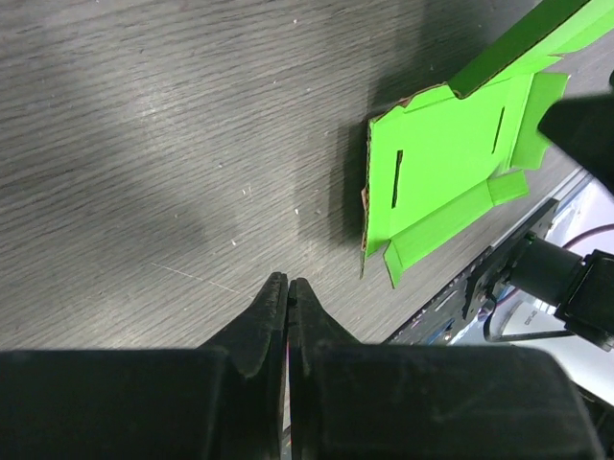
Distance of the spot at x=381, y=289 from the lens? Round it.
29 centimeters
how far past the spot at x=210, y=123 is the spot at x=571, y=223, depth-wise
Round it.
54 centimeters
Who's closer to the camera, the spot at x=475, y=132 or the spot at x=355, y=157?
the spot at x=355, y=157
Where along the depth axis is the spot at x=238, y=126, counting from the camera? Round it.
15 centimeters
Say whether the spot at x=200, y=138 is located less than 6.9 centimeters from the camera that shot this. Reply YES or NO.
NO
